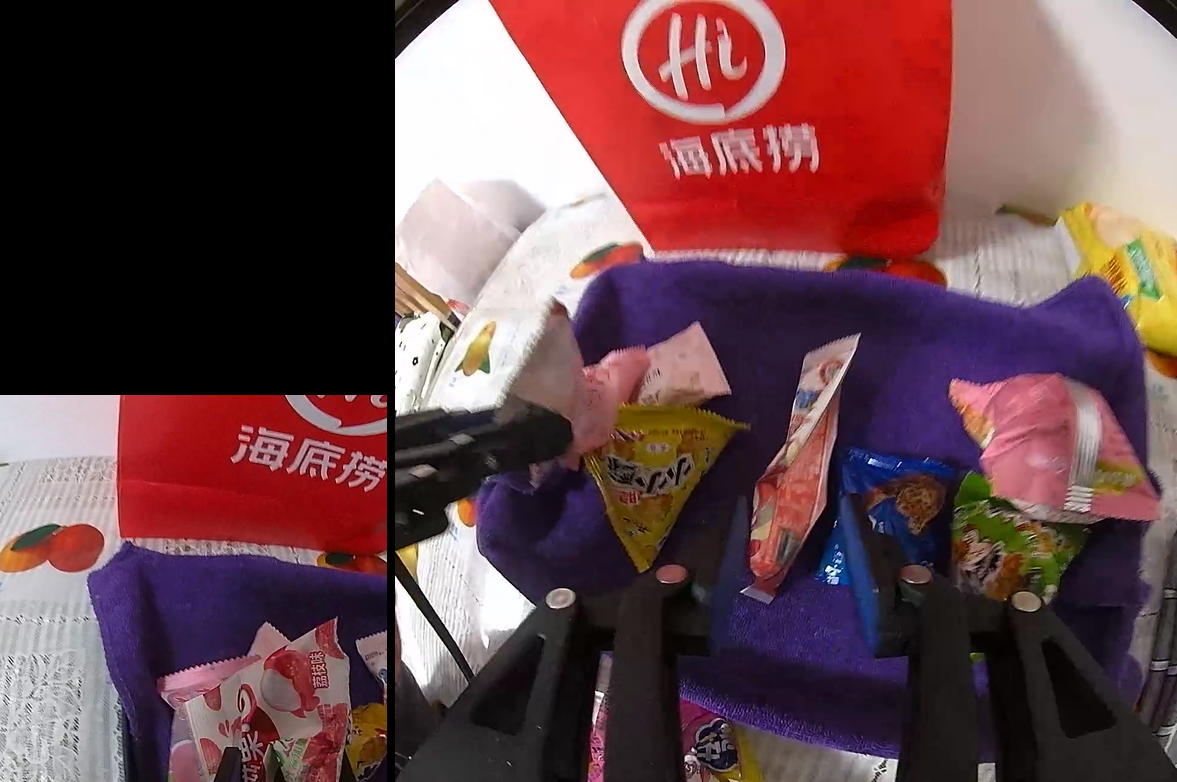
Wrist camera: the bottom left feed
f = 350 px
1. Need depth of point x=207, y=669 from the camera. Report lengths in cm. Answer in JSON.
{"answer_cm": 16.6}
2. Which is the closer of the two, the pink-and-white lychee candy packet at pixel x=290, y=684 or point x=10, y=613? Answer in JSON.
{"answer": "pink-and-white lychee candy packet at pixel x=290, y=684"}
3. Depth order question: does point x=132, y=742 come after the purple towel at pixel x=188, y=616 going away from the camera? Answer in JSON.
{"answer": false}
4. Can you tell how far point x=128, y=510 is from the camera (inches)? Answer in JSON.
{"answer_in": 9.2}
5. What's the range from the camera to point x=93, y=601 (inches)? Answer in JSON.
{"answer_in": 7.2}
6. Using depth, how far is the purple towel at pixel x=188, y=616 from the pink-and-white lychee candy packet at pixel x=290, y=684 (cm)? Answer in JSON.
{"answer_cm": 10.0}
